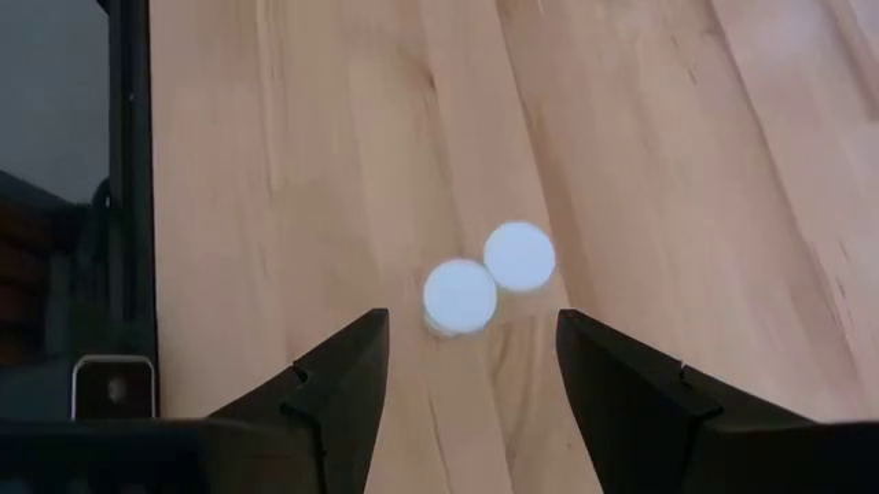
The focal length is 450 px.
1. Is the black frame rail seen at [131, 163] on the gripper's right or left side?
Pretty sure it's left.
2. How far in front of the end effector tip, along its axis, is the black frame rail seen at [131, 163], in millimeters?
Looks like 135 mm.
